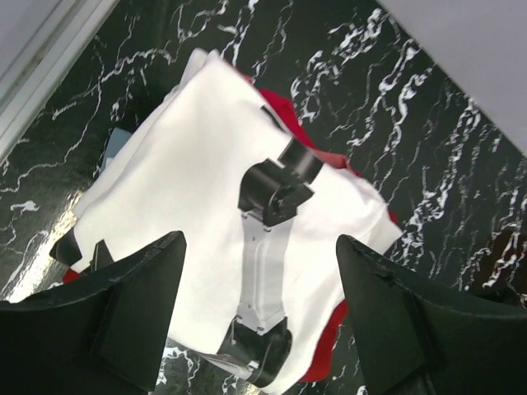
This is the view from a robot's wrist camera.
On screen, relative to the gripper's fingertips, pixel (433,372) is lower.
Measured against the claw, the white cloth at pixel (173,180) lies left.
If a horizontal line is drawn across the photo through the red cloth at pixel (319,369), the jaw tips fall above it.
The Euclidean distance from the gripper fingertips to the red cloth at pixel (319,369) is 26 cm.
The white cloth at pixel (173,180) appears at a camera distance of 25 cm.
